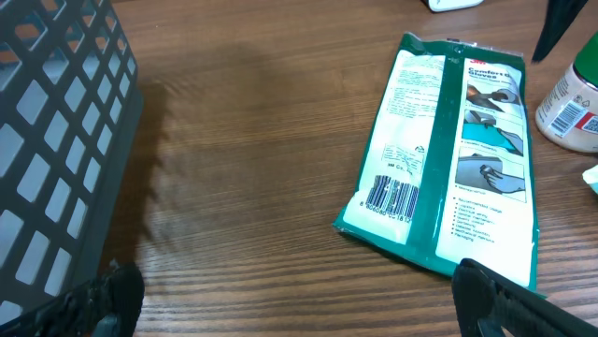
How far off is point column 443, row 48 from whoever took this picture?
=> The distance between the lens and point column 443, row 48 is 13.9 in.
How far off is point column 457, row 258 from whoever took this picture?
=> The distance between the lens and point column 457, row 258 is 8.2 in.
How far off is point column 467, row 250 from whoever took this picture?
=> The distance between the lens and point column 467, row 250 is 8.3 in.
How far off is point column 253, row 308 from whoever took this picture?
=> The distance between the lens and point column 253, row 308 is 8.3 in.
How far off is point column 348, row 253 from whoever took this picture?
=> The distance between the lens and point column 348, row 253 is 9.0 in.
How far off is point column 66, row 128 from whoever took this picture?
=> The distance between the lens and point column 66, row 128 is 7.9 in.
